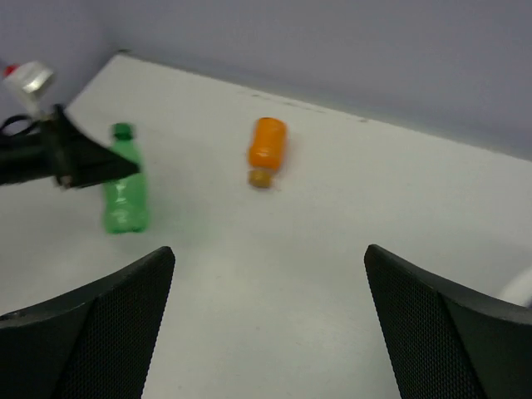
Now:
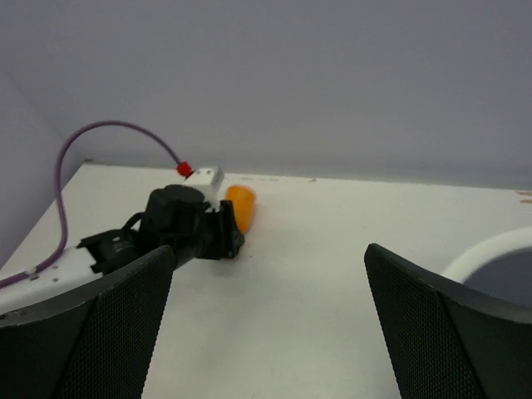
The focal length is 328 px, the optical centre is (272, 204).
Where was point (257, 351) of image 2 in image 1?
[269, 287]
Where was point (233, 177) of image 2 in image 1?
[276, 100]
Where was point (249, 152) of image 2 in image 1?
[299, 74]
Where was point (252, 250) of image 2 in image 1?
[282, 184]
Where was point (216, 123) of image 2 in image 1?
[269, 32]
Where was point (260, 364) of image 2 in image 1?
[270, 301]
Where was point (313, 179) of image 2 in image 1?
[363, 120]
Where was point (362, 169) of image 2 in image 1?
[423, 119]
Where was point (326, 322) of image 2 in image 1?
[345, 276]
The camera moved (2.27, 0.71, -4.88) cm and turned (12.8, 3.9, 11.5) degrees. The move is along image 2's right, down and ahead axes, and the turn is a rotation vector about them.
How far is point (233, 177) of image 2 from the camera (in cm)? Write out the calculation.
Match in image 1: (276, 100)
Lens distortion: small
Corrected for the turn = (276, 100) rotated by (-12.8, -3.9, -11.5) degrees = (241, 179)
Shift in x = 241 - 233 = 8 px, too small to triangulate
Depth by eye ≈ 76.8 cm
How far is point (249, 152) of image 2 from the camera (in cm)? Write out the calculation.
Match in image 1: (299, 74)
Lens distortion: small
Corrected for the turn = (299, 74) rotated by (-12.8, -3.9, -11.5) degrees = (258, 152)
Shift in x = 258 - 249 = 9 px, too small to triangulate
Depth by eye ≈ 74.8 cm
